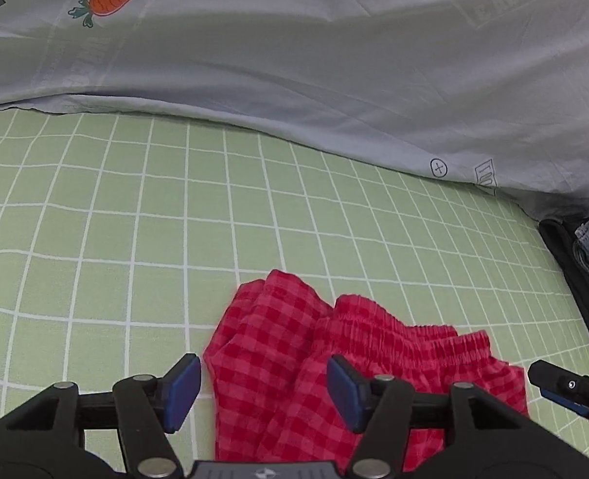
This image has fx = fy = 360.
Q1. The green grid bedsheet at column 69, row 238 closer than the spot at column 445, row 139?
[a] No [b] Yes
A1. [b] Yes

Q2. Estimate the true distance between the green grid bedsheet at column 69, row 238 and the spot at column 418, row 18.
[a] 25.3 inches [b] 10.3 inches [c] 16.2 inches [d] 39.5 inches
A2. [c] 16.2 inches

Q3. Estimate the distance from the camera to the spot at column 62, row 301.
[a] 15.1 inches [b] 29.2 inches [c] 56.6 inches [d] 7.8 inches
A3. [d] 7.8 inches

